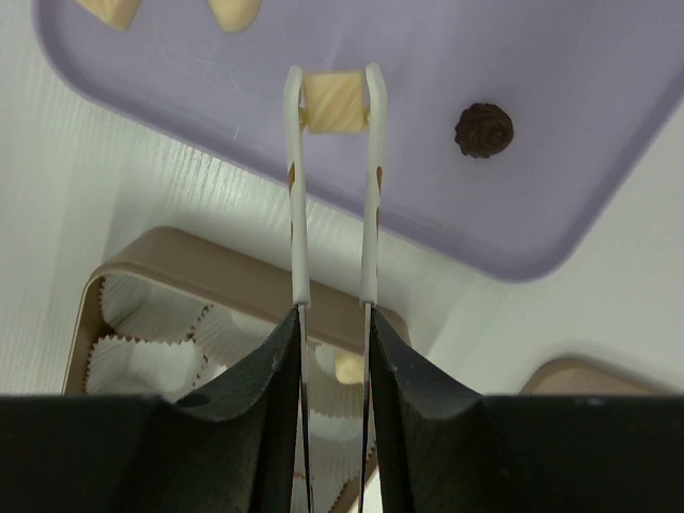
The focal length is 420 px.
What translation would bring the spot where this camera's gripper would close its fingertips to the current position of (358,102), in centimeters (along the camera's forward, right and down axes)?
(1.4, 0.9, -8.2)

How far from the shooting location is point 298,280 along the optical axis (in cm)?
14.5

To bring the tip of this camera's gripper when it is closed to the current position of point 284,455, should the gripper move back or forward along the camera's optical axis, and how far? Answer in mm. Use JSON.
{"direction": "back", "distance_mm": 59}

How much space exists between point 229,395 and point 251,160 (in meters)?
0.177

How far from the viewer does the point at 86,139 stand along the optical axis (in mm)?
229

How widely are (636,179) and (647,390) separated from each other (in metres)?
0.157

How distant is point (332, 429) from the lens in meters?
0.301

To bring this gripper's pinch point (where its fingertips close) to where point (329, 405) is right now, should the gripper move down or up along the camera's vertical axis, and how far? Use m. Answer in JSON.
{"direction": "down", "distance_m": 0.074}

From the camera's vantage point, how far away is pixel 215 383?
0.281ft

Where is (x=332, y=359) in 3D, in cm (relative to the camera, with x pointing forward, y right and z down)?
(27.2, -0.5, 6.6)

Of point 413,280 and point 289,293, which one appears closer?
point 289,293

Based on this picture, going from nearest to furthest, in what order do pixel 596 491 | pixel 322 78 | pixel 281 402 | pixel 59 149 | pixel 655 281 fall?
pixel 596 491 → pixel 281 402 → pixel 322 78 → pixel 59 149 → pixel 655 281

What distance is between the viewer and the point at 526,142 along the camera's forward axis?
0.751ft

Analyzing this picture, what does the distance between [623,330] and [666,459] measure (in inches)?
11.78

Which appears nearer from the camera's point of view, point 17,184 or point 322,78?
point 322,78

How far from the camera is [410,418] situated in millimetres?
62

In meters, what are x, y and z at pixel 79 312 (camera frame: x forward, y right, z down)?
(0.203, -0.128, 0.027)

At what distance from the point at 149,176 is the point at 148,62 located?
6.1 cm

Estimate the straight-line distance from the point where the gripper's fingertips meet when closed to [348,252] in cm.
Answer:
11.0

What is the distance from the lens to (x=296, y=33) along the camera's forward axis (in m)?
0.208

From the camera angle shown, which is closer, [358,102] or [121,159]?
[358,102]

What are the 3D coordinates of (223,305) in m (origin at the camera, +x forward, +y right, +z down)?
(0.204, -0.057, 0.023)

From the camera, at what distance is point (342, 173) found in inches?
9.28

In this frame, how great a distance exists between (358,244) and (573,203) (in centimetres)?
12.8

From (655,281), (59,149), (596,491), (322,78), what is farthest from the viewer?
(655,281)

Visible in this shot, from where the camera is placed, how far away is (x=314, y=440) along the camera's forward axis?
11.53 inches

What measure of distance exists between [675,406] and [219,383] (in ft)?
0.244
